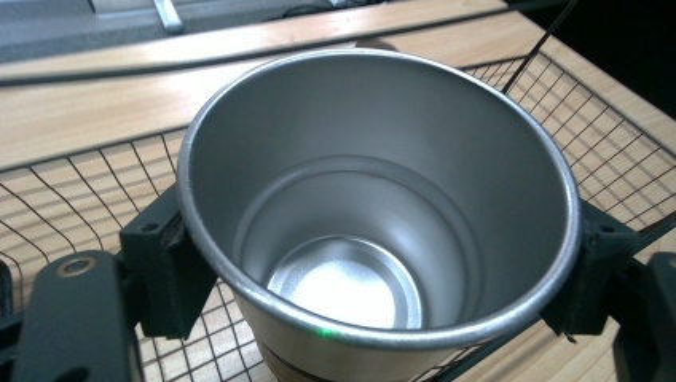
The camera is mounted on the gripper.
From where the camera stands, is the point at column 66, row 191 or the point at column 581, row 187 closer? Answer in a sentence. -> I'd say the point at column 66, row 191.
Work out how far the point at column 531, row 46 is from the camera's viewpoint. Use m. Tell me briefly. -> Depth: 0.425 metres.
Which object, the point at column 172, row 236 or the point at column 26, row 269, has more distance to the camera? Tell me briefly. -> the point at column 26, row 269
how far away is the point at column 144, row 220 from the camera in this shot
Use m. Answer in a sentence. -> I'd estimate 0.071 metres.
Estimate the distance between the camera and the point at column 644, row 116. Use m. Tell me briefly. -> Close to 0.366 metres.
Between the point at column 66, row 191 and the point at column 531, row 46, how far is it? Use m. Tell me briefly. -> Around 0.497 metres.
